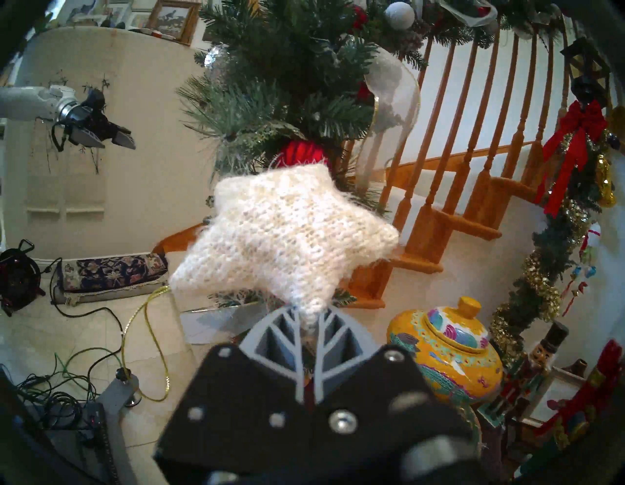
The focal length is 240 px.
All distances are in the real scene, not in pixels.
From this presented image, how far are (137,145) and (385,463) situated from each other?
1.72 meters

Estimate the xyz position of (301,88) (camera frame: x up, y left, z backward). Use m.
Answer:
(0.215, 0.009, -0.321)

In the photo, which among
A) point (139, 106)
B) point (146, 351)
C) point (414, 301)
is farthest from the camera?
point (139, 106)

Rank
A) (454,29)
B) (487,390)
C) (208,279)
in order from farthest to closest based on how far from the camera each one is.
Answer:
(454,29) → (487,390) → (208,279)

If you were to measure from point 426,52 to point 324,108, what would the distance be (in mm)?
670

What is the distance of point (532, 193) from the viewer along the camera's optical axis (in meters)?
0.72

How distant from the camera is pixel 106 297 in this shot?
4.003 ft

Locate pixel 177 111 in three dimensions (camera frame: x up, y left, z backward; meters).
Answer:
(0.789, 0.797, -1.335)

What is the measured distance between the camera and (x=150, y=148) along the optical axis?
1.33 m

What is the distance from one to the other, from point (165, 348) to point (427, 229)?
1.31 meters

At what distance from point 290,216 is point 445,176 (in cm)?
93.1

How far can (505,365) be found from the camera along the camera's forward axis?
701mm

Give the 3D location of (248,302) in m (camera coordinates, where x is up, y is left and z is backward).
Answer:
(-0.104, 0.100, -0.395)

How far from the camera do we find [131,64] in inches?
41.73

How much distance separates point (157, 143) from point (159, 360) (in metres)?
1.22

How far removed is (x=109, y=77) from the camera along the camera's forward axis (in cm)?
101.8

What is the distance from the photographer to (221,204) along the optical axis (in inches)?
4.78

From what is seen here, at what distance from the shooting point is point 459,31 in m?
0.51

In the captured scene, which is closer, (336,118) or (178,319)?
(336,118)

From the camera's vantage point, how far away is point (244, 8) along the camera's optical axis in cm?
30.0

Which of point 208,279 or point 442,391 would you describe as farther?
point 442,391

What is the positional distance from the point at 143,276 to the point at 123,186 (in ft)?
1.84
